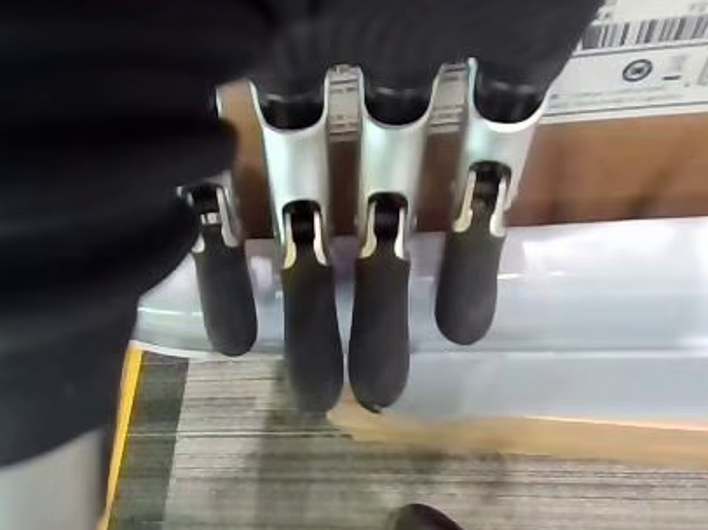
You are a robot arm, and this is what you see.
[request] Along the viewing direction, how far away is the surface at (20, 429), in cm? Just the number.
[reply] 7.5
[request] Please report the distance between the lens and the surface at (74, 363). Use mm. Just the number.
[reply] 75
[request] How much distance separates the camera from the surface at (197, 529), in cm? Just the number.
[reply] 68.8
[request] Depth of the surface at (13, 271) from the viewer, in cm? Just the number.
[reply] 6.4
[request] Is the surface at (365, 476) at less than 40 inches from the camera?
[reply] yes
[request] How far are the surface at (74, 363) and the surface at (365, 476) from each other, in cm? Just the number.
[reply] 66.5
